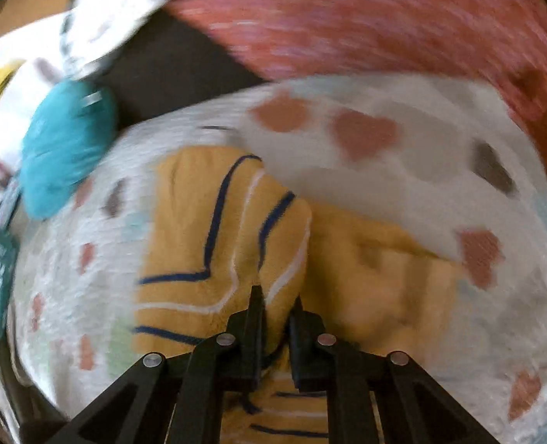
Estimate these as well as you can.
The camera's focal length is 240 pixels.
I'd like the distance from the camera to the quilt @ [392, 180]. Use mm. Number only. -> 215
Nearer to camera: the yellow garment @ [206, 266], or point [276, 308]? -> point [276, 308]
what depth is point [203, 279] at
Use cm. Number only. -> 13.1
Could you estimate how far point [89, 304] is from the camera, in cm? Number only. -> 26.6
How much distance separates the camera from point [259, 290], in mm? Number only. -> 106
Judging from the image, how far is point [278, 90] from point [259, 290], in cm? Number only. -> 33.5
